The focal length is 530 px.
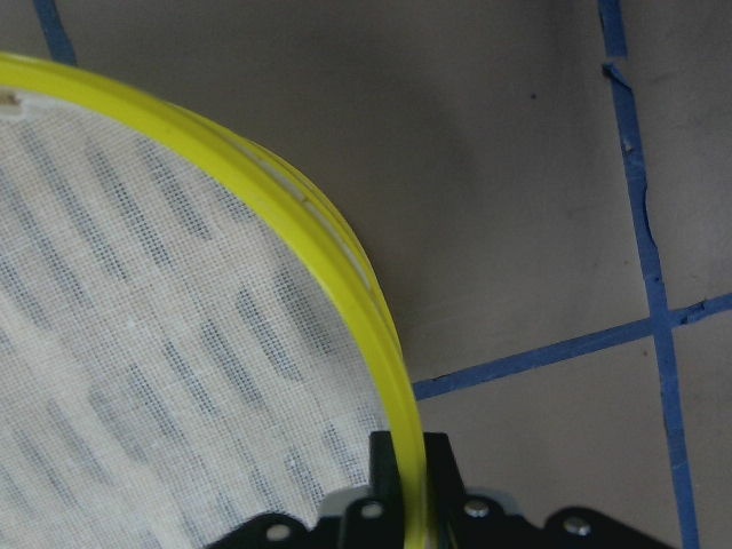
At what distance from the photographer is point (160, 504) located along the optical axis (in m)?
0.176

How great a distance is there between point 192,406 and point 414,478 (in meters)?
0.076

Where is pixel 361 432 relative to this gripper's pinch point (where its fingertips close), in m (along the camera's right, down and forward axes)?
(-0.014, -0.008, 0.008)

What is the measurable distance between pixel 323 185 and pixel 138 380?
4.76 inches

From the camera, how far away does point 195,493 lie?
17.4cm

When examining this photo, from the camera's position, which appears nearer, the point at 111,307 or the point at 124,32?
the point at 111,307

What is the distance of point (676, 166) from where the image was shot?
0.850 feet

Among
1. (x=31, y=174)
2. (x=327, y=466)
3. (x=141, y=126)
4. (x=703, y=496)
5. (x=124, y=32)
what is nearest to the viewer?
(x=141, y=126)

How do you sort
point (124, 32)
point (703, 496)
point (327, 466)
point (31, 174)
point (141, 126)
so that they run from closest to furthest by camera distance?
point (141, 126)
point (31, 174)
point (327, 466)
point (124, 32)
point (703, 496)

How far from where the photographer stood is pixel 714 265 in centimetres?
27.1

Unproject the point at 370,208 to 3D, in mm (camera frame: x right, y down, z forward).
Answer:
(1, -31, 251)

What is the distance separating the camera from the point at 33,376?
0.165m

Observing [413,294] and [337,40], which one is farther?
[413,294]

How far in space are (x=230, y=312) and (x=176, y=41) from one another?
0.139 metres

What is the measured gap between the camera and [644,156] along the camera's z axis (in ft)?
0.843

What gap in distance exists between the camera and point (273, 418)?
169 millimetres

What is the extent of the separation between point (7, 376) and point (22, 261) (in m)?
0.038

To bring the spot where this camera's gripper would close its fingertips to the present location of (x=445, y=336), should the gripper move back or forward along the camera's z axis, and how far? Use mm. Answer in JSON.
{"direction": "forward", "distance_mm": 106}

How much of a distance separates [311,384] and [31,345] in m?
0.087

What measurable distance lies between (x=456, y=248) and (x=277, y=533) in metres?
0.178

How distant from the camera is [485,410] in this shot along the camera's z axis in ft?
0.904

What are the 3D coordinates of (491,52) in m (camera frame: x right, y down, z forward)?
(0.056, -0.101, 0.242)

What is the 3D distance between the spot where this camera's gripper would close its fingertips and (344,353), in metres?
0.038

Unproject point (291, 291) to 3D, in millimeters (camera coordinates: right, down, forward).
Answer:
(-23, 5, 159)

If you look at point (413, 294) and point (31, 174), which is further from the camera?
point (413, 294)

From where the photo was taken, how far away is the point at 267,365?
16.6cm

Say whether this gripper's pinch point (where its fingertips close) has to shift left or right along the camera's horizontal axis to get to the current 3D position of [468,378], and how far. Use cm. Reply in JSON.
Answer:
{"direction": "right", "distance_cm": 3.9}
